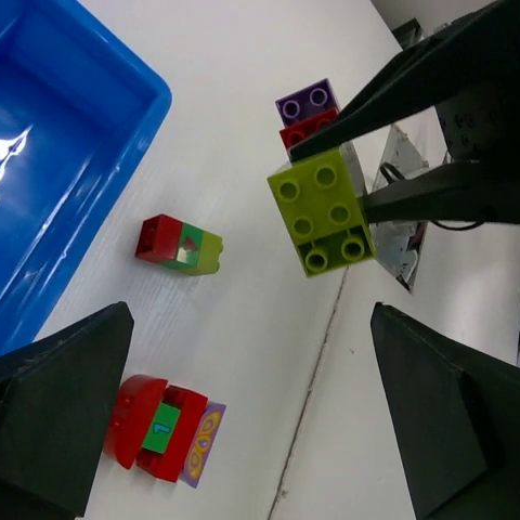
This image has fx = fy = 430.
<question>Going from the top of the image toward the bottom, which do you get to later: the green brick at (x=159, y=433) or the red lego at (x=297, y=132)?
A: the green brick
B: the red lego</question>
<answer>A</answer>
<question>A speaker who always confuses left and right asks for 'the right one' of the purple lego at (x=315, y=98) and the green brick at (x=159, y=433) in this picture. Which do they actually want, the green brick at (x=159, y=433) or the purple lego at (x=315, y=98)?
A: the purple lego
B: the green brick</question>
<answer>B</answer>
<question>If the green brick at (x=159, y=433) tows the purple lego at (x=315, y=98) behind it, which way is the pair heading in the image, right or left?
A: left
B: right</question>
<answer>A</answer>
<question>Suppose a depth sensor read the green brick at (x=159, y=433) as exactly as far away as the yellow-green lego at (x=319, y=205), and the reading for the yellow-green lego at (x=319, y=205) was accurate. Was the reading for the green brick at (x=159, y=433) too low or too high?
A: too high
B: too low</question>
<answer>B</answer>
